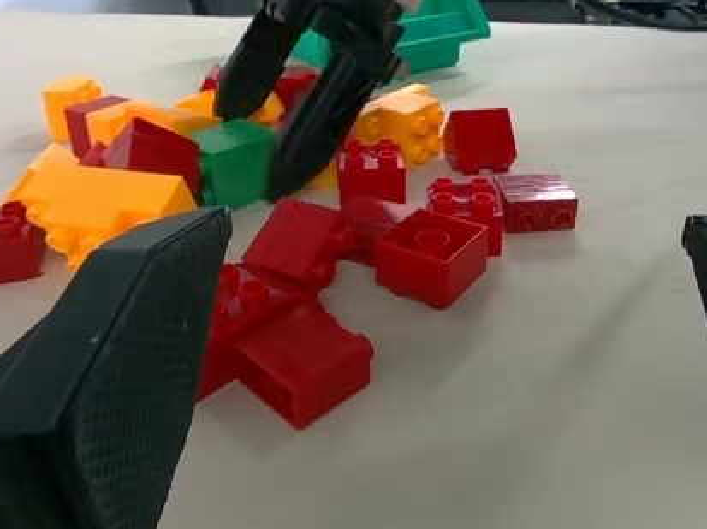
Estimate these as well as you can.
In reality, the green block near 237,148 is 3cm wide.
